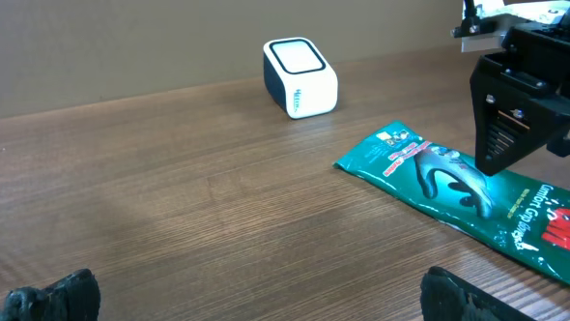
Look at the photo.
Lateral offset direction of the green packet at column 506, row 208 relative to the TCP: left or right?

right

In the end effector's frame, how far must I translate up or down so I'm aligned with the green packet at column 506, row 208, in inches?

3.7 in down

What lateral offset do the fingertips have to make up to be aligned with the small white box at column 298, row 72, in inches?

2.1 in to the right

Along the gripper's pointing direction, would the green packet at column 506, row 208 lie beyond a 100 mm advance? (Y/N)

Y

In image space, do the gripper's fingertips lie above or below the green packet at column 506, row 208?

below

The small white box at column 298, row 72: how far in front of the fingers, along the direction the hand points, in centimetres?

41.6 cm

